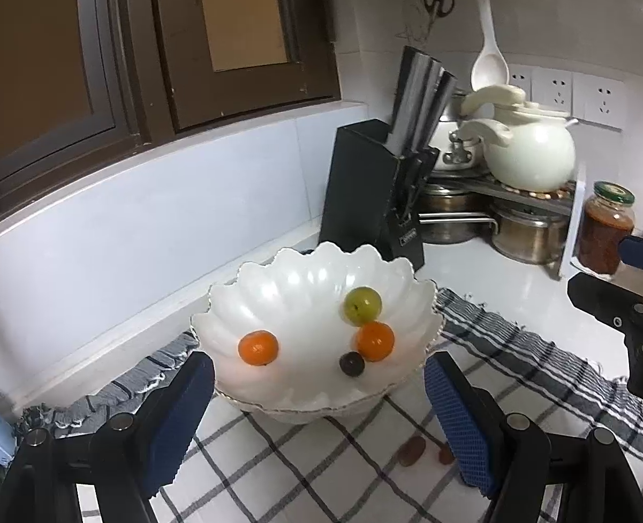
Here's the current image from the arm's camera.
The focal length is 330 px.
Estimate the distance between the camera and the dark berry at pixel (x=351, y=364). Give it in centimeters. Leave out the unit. 33.6
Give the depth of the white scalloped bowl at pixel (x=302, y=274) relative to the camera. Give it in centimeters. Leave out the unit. 47.5
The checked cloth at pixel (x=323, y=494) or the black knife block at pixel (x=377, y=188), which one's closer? checked cloth
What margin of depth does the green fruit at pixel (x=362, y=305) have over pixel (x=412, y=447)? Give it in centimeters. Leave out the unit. 13.2
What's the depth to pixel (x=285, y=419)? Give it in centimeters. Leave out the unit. 27.1
